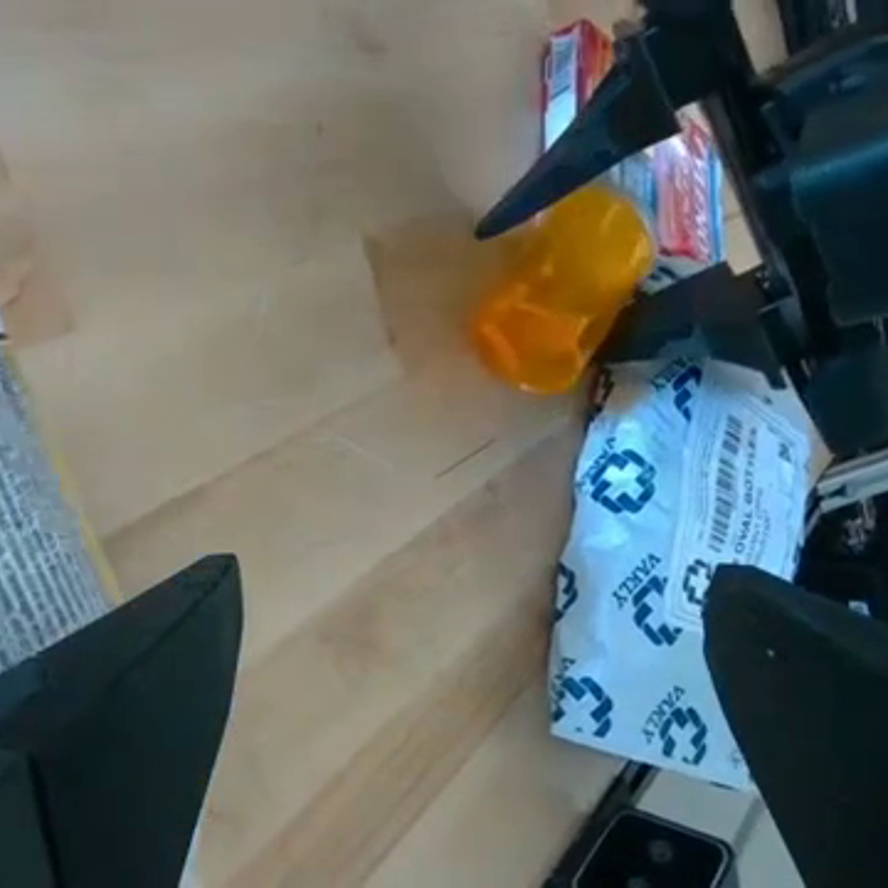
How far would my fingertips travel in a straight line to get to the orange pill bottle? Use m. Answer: 0.207 meters
